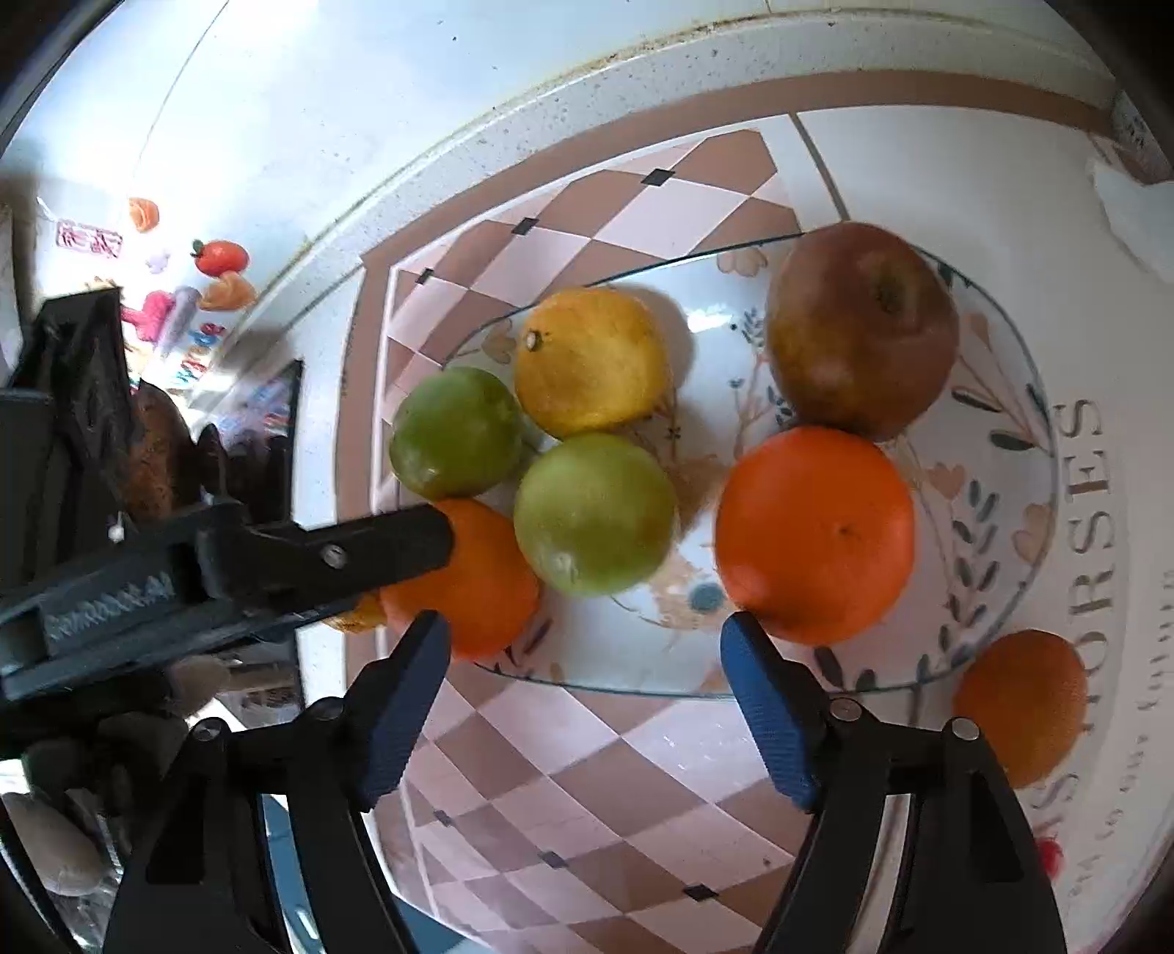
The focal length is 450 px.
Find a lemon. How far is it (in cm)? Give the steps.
Pixel: (593, 362)
Endpoints: (514, 373), (664, 344)
Size in the image = √((664 - 514)² + (373 - 344)²) = 153 px
Physical size ≈ 5.1 cm
Depth = focal length · physical size / size in the image = 450 · 5.1 / 153 = 15.0 cm
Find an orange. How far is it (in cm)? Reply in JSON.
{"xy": [813, 538], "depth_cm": 10.3}
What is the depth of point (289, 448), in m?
0.347
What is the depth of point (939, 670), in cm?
10.3
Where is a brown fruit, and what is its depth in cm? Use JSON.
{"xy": [862, 323], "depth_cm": 9.3}
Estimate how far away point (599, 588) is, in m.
0.146
